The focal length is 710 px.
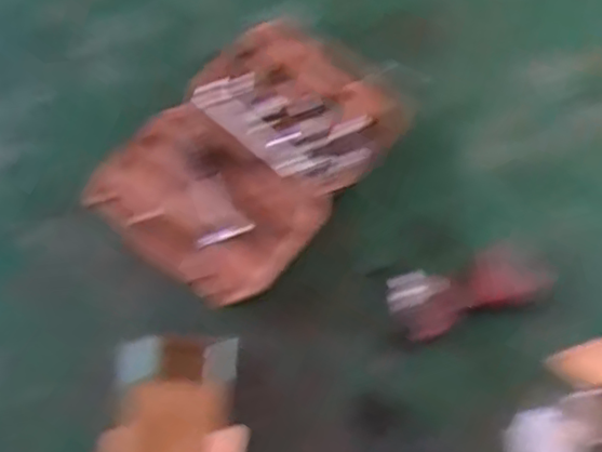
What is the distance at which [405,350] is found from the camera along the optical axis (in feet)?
4.30

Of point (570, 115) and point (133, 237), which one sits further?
point (570, 115)

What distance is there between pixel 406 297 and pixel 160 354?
0.46 m

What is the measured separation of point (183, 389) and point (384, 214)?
493 millimetres

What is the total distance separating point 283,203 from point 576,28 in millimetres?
1085

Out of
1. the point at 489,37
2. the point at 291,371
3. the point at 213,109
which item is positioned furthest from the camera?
the point at 489,37

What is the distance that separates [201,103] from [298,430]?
2.221 feet

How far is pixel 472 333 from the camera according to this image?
132.7 cm

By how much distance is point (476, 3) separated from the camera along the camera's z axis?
1987 mm

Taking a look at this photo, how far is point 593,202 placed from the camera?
4.718 feet

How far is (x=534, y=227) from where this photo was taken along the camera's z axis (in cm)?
139.3

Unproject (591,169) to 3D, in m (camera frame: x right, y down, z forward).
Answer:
(0.608, -0.119, 1.479)

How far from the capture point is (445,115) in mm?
1482

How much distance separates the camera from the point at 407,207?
1.36m

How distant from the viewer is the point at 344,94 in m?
1.52

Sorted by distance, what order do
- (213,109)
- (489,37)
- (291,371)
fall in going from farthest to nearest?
(489,37) > (213,109) > (291,371)

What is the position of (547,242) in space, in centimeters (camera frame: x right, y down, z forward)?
(48.3, 3.3, 138.5)

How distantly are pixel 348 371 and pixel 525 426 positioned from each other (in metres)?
0.33

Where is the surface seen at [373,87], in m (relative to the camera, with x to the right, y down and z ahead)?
(0.157, -0.301, 1.532)

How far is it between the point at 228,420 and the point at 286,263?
319 millimetres

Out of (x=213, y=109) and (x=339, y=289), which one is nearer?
(x=339, y=289)

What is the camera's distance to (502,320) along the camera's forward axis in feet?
4.39

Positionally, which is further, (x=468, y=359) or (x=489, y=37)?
(x=489, y=37)
